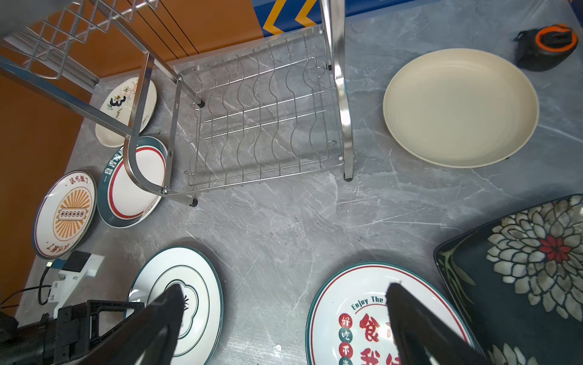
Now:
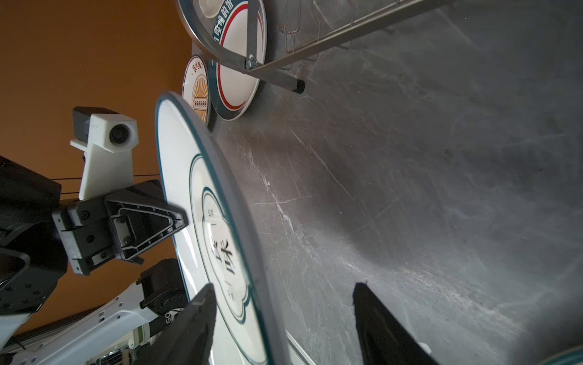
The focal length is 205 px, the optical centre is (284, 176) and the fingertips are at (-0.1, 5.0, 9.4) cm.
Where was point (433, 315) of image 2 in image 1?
[278, 322]
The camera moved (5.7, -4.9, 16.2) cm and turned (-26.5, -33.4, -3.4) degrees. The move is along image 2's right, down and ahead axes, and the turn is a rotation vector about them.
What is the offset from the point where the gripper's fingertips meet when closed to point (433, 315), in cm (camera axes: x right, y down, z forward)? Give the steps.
Match in image 1: (278, 322)
Lens distortion: small
Without the rotation = (278, 322) rotated by (26.5, 33.4, 3.4) degrees = (394, 220)
Shift in y = 220 - 315 = -95 px
Pixels from centre = 220 - 176 = 44 px
Depth = (focal length * move down - pixels from centre * move ahead) / shift = (205 * (-4.9) - 44 * 16.2) / (-95) = (-1004.5 - 712.8) / (-95) = -1717.3 / (-95) = 18.1 cm
Right of the camera: about 13.2 cm
Down from the camera: about 11.6 cm
From the fingertips = (right, down, depth) - fingertips = (13.2, 11.6, 18.1) - (-0.1, 5.0, 9.4) = (13.3, 6.6, 8.7) cm
Is that point where the fingertips would close? no
